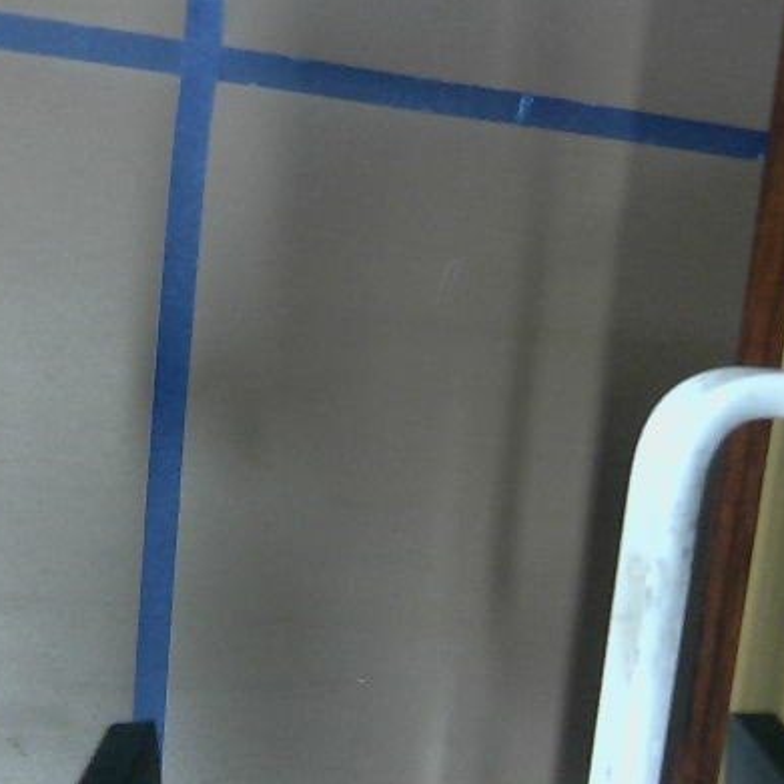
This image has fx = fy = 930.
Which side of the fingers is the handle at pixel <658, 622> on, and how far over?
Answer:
Around 4 cm to the right.
